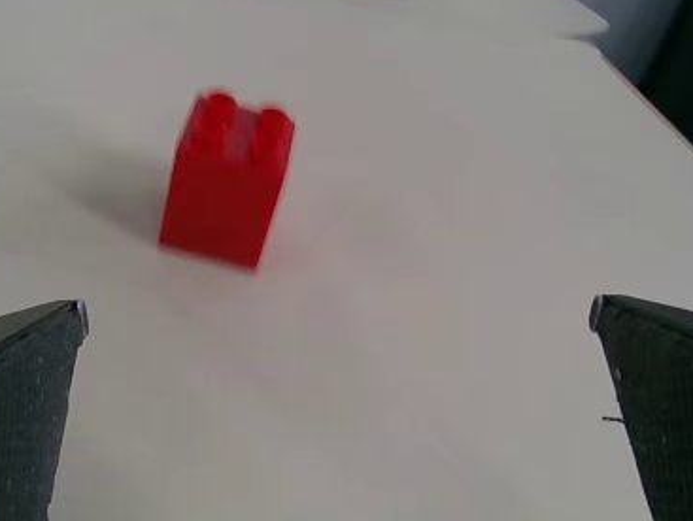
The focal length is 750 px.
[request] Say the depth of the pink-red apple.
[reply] The camera can't see the pink-red apple from here.
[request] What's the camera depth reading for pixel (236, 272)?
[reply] Depth: 22.1 cm.
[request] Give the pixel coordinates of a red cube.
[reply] (225, 180)
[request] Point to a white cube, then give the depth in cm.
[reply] I'd need a view that shows the white cube, and this one doesn't.
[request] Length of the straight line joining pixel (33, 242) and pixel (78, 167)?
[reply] Around 4.0 cm, point to point.
